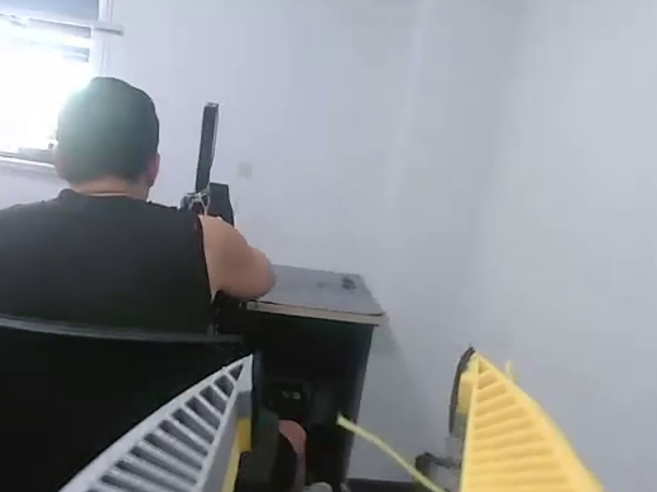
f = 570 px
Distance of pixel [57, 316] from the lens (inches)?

The depth is 31.9 inches.

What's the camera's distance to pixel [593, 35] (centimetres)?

I'd estimate 125.8 centimetres.

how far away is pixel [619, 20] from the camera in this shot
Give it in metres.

That's 1.177 metres.

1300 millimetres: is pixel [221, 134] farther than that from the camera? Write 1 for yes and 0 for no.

1

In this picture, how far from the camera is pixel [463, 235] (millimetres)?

About 1731 millimetres.

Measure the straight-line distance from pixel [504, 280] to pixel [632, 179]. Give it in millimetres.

It comes to 474 millimetres.

